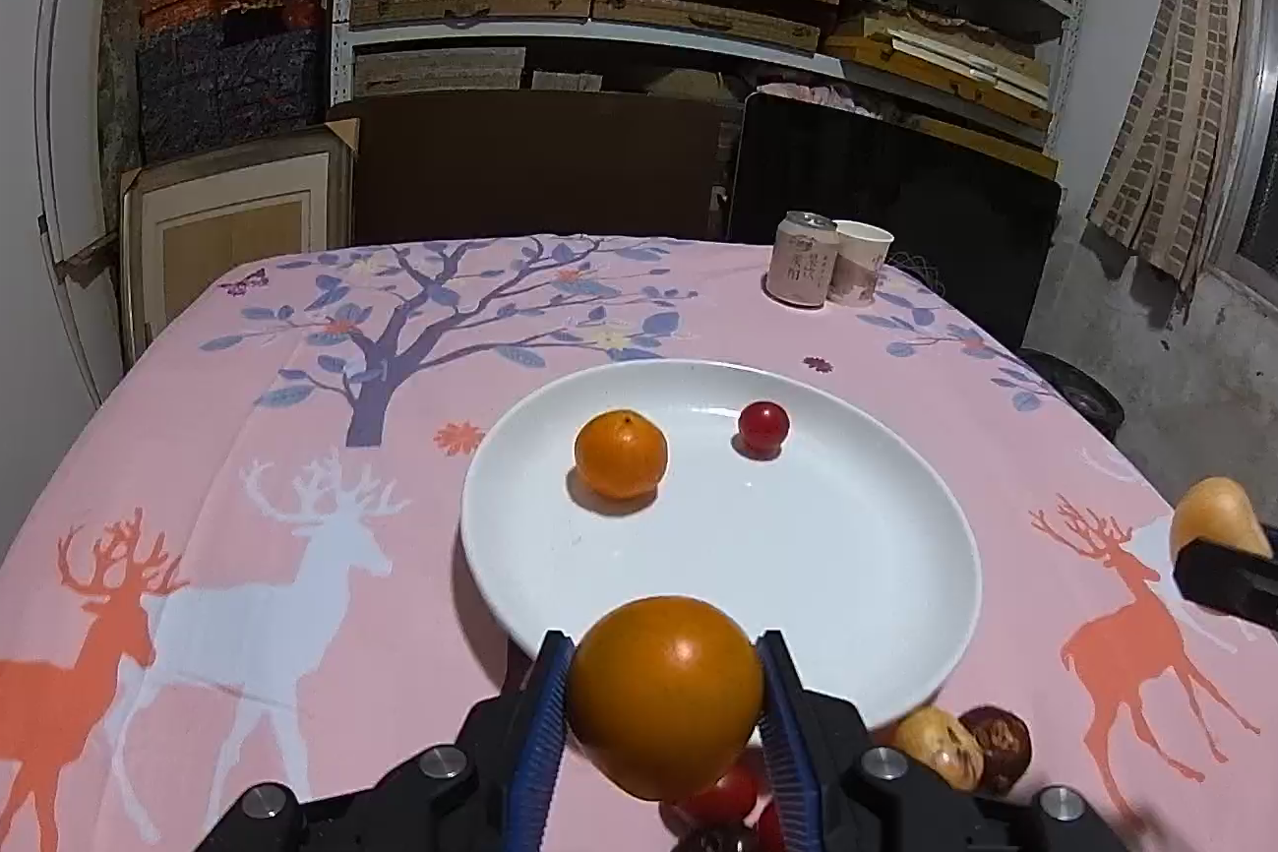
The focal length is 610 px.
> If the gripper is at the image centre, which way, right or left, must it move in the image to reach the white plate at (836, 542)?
Right
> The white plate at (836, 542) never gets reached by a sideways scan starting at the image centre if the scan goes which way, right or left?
Left
